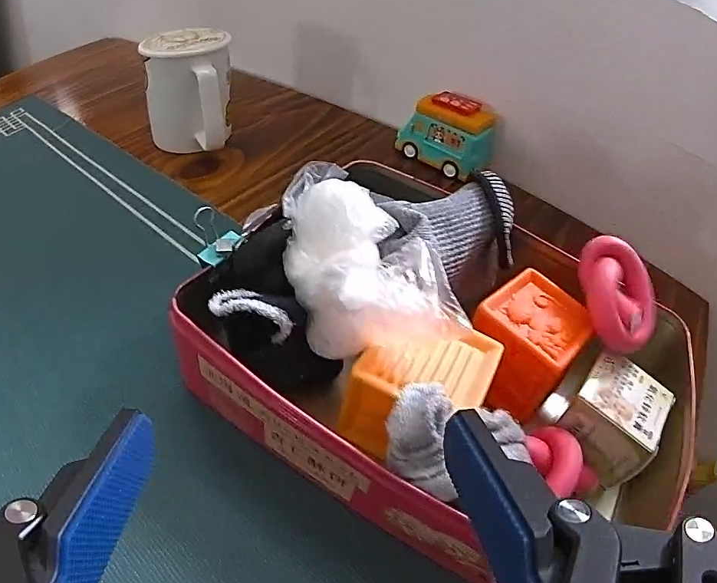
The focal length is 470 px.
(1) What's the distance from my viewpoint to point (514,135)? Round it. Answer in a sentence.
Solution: The estimated depth of point (514,135) from the camera is 40 centimetres.
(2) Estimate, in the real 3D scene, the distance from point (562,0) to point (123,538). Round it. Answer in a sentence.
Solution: As the crow flies, point (562,0) to point (123,538) is 46 centimetres.
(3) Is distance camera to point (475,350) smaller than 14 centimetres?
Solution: no
